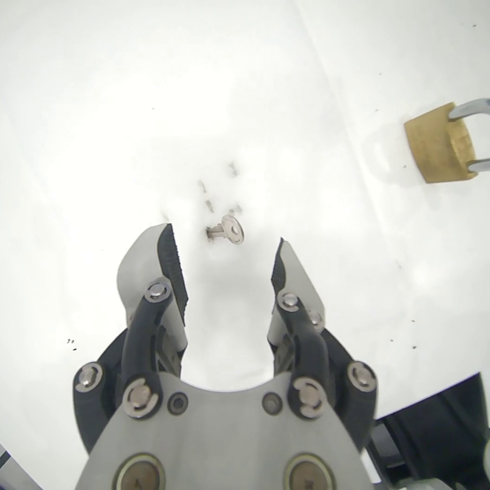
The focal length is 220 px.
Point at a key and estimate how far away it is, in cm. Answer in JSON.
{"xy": [230, 230], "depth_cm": 15.5}
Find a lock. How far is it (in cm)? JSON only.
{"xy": [439, 149], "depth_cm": 12.4}
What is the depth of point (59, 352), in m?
0.186
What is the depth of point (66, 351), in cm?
18.5
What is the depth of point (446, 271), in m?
0.162
